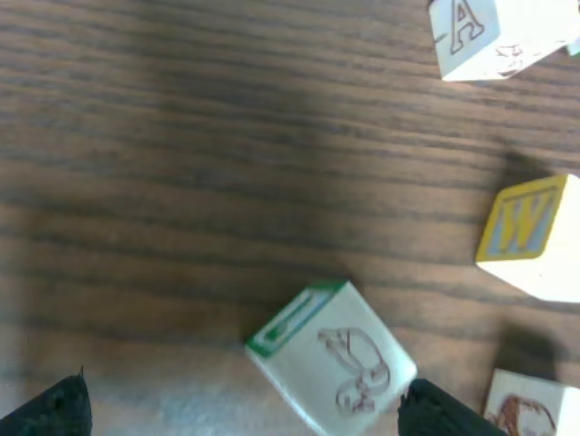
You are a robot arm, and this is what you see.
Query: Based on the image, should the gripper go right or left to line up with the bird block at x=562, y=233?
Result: Right
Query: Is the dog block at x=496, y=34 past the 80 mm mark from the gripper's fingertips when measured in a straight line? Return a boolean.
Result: True
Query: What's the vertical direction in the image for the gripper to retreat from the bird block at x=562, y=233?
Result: Down
